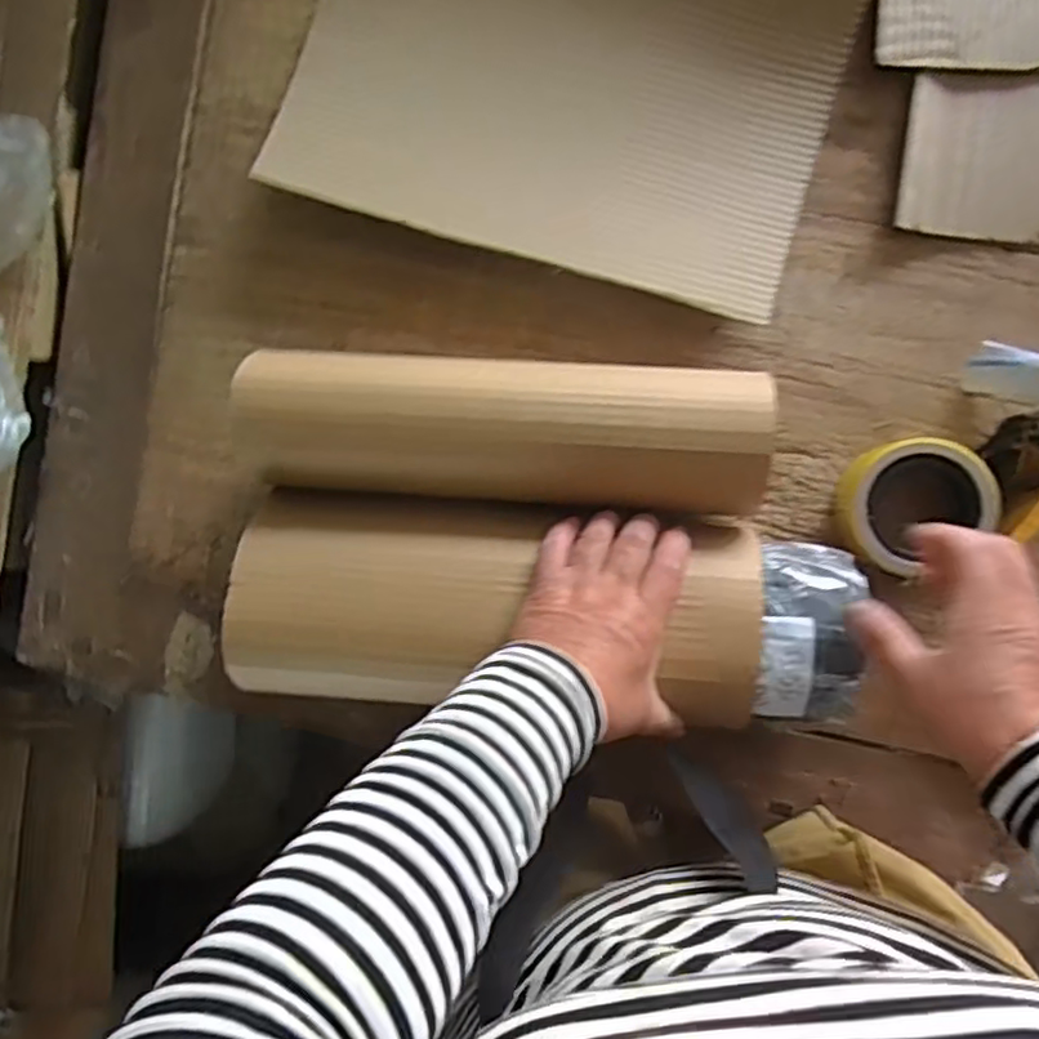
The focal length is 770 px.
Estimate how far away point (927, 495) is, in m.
0.517
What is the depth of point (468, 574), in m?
0.465
